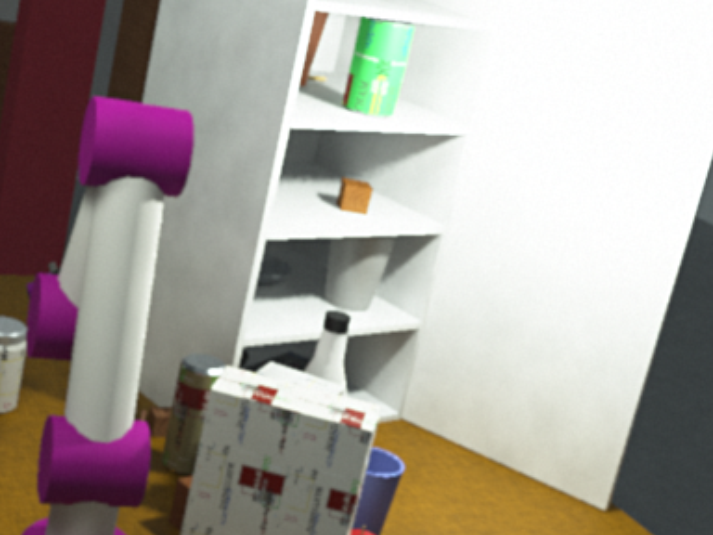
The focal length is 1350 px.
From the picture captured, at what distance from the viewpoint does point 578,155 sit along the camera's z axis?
166.3cm

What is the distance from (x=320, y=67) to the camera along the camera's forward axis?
1.90m

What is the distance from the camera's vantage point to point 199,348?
165.5cm

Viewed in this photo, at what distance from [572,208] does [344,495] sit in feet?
1.88

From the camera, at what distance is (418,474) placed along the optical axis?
5.574 feet

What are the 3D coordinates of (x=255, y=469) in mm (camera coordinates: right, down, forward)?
(-95, 189, 1273)

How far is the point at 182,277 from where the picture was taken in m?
1.68

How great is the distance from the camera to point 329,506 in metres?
1.27

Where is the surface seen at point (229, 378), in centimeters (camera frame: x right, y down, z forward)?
(-12.1, 10.5, 129.1)

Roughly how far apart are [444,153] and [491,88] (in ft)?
0.36

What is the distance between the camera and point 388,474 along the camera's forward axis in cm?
141.6

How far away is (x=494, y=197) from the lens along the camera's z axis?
68.14 inches
